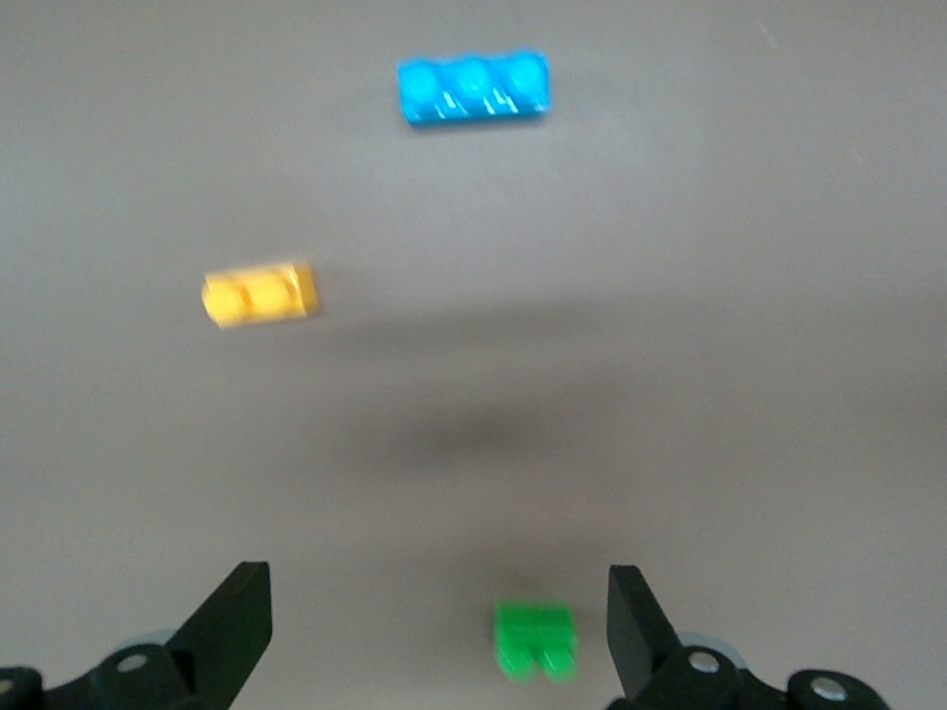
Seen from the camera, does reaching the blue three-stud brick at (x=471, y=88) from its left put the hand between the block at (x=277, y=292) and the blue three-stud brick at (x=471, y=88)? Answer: Yes
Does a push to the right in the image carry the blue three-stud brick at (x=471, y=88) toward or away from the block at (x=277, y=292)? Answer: Away from
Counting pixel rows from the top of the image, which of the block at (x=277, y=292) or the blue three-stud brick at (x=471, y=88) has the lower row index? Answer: The blue three-stud brick
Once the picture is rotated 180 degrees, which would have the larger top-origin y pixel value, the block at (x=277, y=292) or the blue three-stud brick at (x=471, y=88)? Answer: The blue three-stud brick
